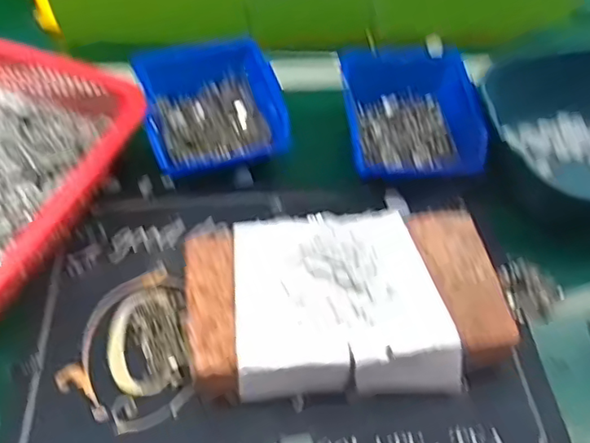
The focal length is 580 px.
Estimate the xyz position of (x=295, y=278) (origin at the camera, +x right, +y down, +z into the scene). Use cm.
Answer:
(0.0, 4.2, 41.8)

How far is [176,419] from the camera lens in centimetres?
40.2

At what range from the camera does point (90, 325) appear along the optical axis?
443 millimetres

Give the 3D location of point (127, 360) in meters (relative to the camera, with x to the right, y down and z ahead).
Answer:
(-0.124, 0.103, 0.428)

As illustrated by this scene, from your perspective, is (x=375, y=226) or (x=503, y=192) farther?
(x=503, y=192)

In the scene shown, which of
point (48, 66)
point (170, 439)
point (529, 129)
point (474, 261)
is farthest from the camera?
point (529, 129)

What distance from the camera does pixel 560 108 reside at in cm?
61.2

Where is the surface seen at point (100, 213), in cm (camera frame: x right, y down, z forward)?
(-17.1, -0.7, 50.9)

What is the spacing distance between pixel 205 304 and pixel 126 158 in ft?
0.654

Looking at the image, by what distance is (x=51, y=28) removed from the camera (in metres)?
0.672

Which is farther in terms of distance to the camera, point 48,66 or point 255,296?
point 48,66

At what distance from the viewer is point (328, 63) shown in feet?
1.929

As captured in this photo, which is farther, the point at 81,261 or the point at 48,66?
the point at 48,66

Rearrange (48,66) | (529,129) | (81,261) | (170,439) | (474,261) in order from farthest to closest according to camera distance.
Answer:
(529,129) > (48,66) > (81,261) > (474,261) > (170,439)

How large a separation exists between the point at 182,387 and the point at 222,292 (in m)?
0.074

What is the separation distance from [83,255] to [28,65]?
0.652ft

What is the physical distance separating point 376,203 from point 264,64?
16.9cm

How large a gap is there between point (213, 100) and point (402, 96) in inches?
7.59

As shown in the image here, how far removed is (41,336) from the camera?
0.437 m

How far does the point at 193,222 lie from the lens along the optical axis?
0.509m

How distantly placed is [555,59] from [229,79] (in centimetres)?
33.4

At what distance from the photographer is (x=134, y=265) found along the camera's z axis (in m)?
0.483

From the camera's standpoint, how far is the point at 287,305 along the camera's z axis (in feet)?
1.330
